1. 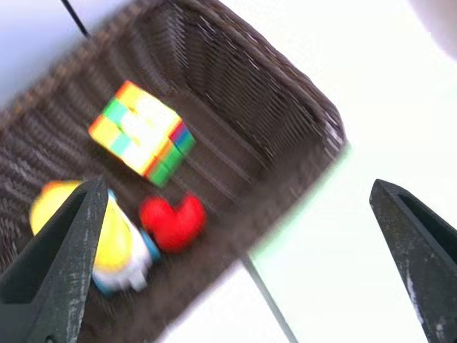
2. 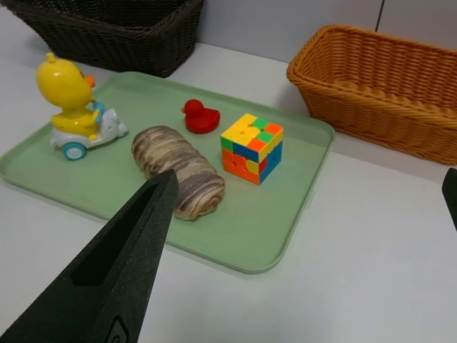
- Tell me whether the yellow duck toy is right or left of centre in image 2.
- left
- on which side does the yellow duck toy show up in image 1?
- left
